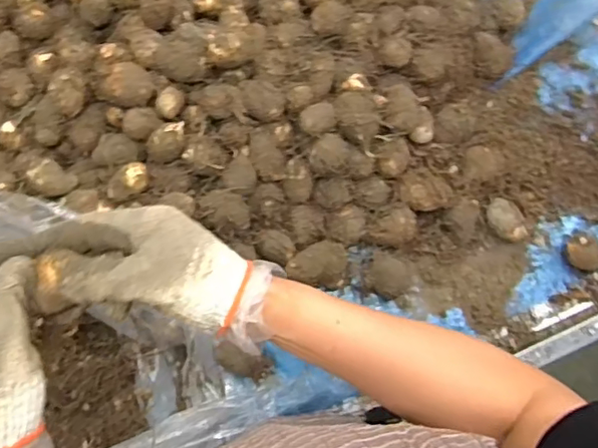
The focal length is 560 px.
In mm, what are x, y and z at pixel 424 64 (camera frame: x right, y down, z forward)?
(131, -170, 598)

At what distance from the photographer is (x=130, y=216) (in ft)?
1.185

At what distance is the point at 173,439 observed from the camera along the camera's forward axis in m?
0.534

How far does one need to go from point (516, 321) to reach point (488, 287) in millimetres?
44

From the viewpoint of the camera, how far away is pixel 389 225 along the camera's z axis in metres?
0.590

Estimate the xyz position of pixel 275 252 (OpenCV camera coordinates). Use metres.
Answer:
(-0.027, 0.028, 0.588)

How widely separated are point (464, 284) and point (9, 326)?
455 millimetres

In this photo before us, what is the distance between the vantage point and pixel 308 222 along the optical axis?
0.583m

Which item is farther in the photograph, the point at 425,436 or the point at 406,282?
the point at 406,282

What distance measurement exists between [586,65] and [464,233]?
25.7 cm

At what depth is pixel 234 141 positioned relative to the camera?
0.554m

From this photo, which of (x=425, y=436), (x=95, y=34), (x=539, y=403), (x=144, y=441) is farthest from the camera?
(x=95, y=34)

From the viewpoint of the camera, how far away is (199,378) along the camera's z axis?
0.575 meters

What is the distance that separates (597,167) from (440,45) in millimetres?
221

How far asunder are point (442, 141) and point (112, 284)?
0.411 meters

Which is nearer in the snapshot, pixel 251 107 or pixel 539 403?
pixel 539 403

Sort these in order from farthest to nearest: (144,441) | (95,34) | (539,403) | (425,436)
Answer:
(95,34)
(144,441)
(539,403)
(425,436)

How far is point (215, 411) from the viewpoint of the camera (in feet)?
1.808

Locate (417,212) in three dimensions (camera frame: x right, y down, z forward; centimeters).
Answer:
(12.5, -1.3, 61.5)

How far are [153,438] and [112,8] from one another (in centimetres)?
44.6

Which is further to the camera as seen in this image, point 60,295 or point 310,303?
point 310,303

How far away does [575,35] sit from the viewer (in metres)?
0.677

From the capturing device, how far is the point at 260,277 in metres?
0.377
